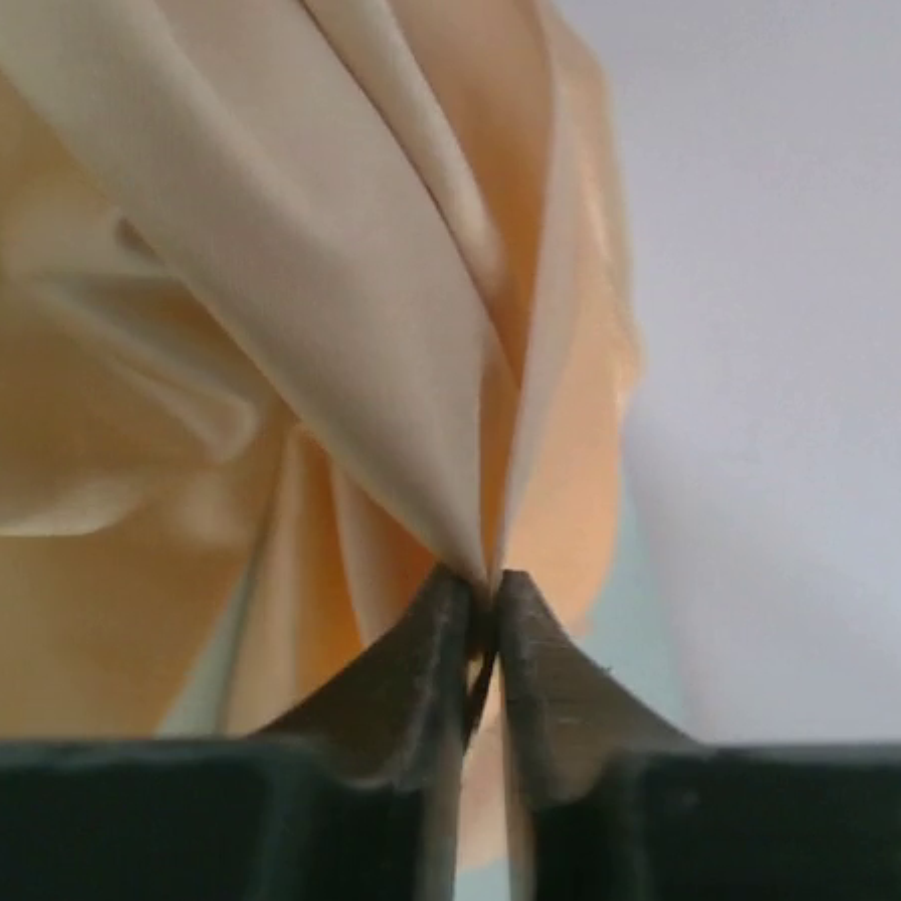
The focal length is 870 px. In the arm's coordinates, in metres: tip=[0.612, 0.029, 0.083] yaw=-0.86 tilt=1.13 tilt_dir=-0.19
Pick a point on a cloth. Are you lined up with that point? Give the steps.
Cloth: at (129, 282)
Spot straight below the gripper: (291, 544)
Offset right in the picture ≈ -0.023 m
Offset up in the picture ≈ 0.051 m
Picture right, in the arm's axes = (cos(yaw), sin(yaw)) = (cos(-0.86), sin(-0.86)) = (0.652, -0.758)
Picture up, in the arm's axes = (-sin(yaw), cos(yaw)) = (0.758, 0.652)
Move = offset right × picture right + offset up × picture up = -0.023 × (0.652, -0.758) + 0.051 × (0.758, 0.652) = (0.024, 0.051) m
Goal = tip + move = (0.612, 0.029) + (0.024, 0.051) = (0.636, 0.080) m
Length of the move = √(0.024² + 0.051²) = 0.056 m
Lined up (within 0.02 m)? 0.056 ≥ 0.02, so no
